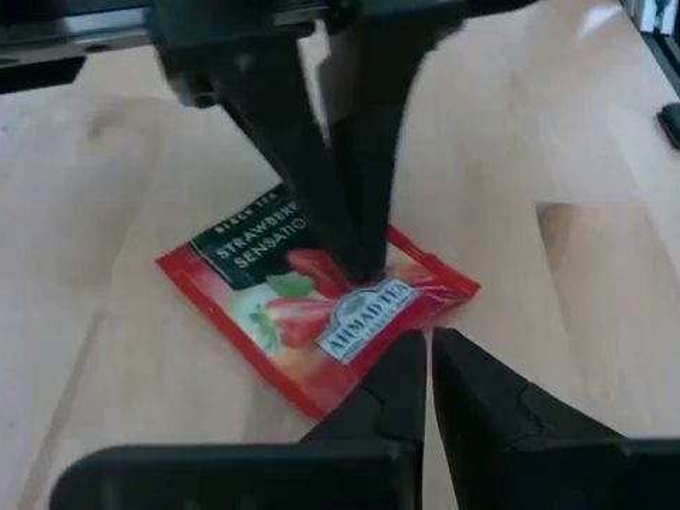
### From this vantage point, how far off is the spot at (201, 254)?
0.149 metres

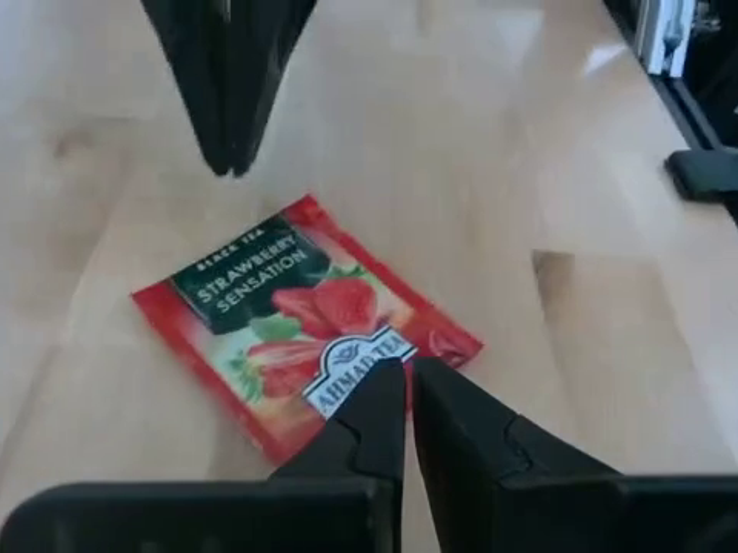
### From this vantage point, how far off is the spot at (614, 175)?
0.211 metres

